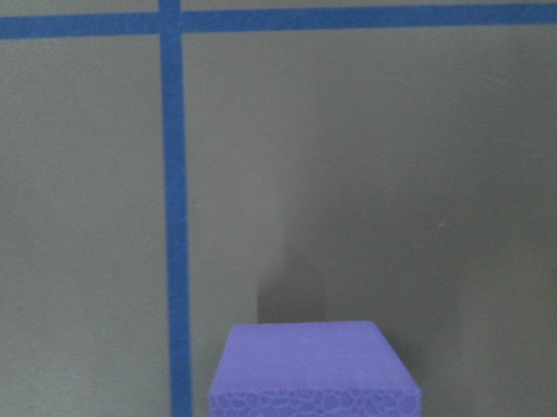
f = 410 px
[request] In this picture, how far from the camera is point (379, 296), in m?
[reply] The camera is 0.19 m from point (379, 296).
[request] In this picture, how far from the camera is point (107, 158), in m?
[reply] The camera is 0.19 m from point (107, 158).
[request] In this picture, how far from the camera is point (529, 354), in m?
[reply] The camera is 0.19 m from point (529, 354).
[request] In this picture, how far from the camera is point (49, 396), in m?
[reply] The camera is 0.19 m from point (49, 396).
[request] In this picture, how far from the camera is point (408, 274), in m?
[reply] The camera is 0.19 m from point (408, 274).
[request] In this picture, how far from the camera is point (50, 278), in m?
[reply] The camera is 0.19 m from point (50, 278).
